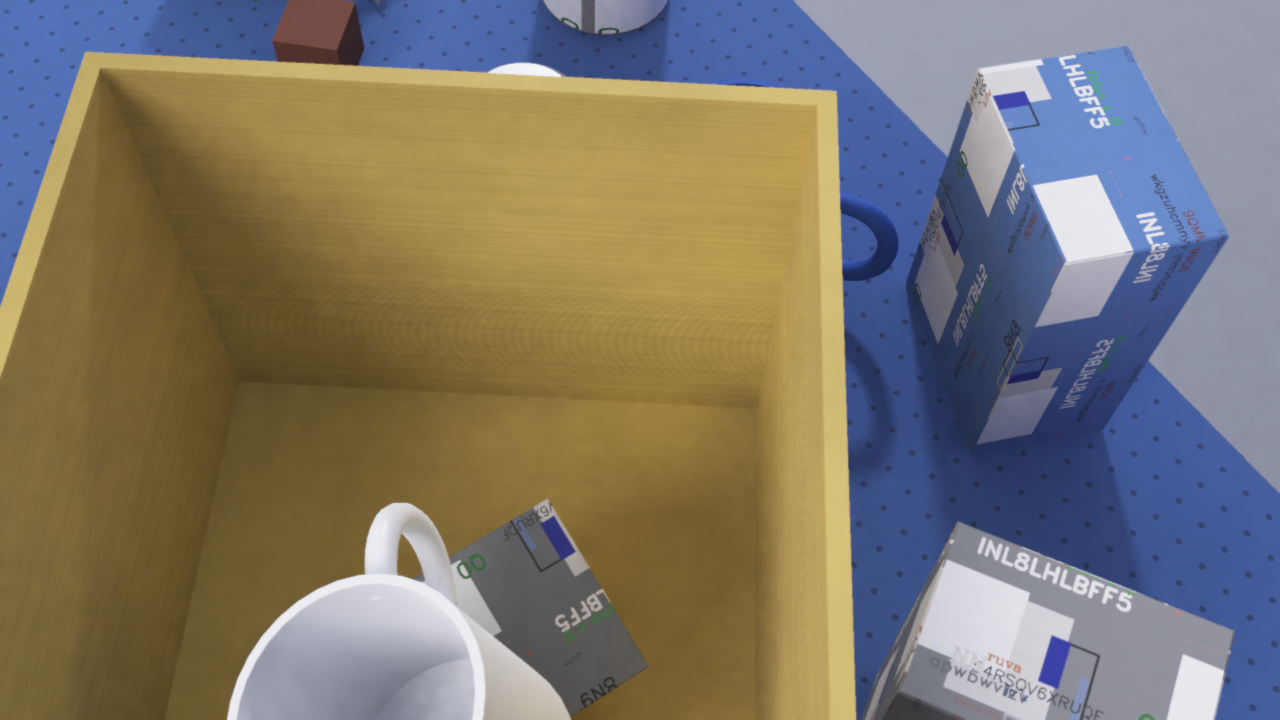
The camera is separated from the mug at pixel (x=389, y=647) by 0.47 m.
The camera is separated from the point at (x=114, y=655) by 0.53 m.
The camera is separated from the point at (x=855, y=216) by 0.64 m.
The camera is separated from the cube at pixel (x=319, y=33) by 0.74 m.
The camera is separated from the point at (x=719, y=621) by 0.61 m.
